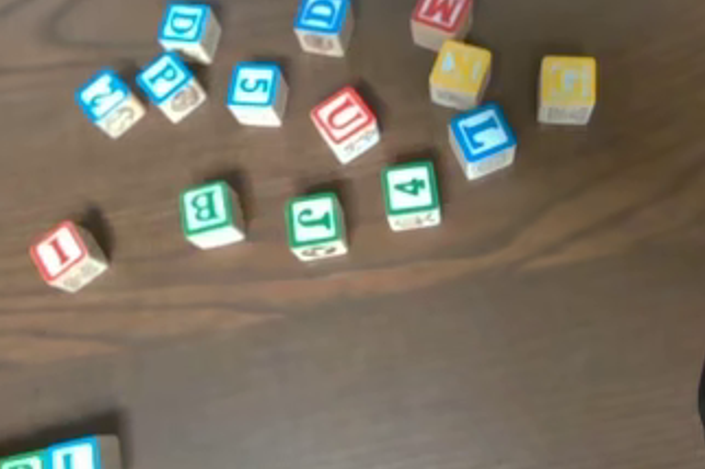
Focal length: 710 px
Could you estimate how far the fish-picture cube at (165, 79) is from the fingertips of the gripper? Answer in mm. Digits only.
393

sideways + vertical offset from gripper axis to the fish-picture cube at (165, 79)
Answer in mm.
102 to the left and 80 down

